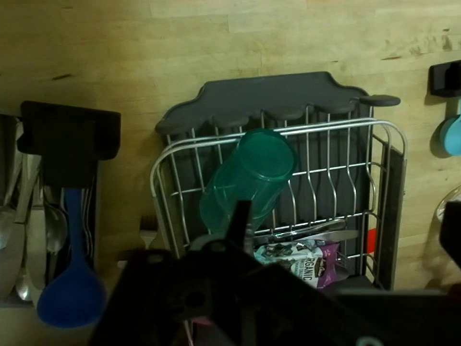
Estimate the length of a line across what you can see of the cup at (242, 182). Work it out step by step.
Real size ~ 7.7 cm
Edge pixels: (218, 167), (275, 203)
Apparent size = sqrt((275 - 218)**2 + (203 - 167)**2) = 67 px
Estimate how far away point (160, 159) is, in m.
0.389
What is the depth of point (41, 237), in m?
0.488
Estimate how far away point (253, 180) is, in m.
0.363
